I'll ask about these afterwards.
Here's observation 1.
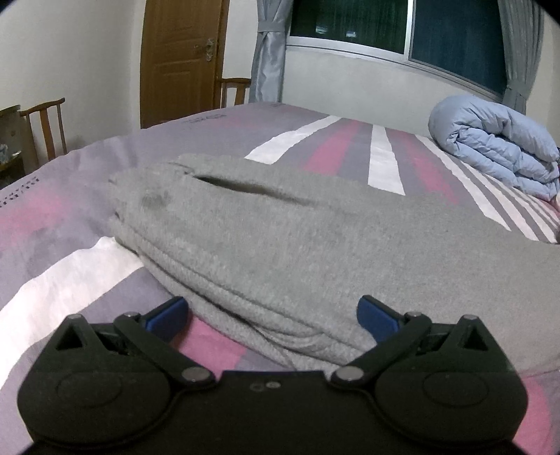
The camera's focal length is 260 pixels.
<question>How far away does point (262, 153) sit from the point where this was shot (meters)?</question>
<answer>About 0.417 meters</answer>
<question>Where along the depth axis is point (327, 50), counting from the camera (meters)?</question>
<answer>About 1.292 meters</answer>
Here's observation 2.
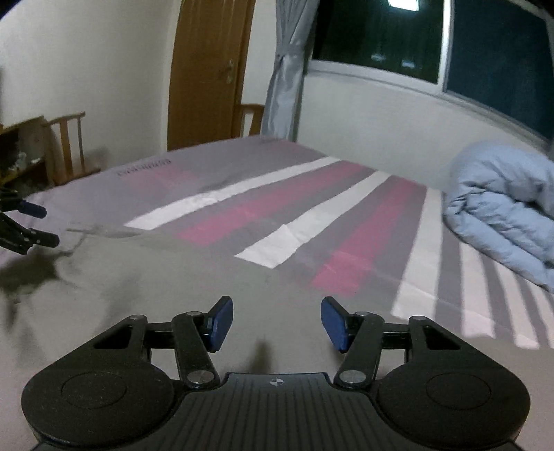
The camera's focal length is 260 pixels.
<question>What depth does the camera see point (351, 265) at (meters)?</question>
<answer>About 0.320 meters</answer>
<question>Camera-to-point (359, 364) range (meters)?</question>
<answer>About 0.062 meters</answer>
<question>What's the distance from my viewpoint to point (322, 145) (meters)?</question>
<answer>About 1.350 meters</answer>
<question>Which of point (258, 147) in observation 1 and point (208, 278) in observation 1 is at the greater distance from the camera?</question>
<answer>Point (258, 147) in observation 1</answer>
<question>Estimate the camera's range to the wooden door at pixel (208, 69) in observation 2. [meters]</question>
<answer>About 1.441 meters</answer>
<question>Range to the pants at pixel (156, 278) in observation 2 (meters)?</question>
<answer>About 0.256 meters</answer>
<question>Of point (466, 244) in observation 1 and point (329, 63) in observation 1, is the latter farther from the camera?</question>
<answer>Yes</answer>
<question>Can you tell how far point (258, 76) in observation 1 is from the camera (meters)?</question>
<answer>About 1.368 meters</answer>
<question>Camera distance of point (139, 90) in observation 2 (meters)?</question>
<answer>About 1.560 meters</answer>
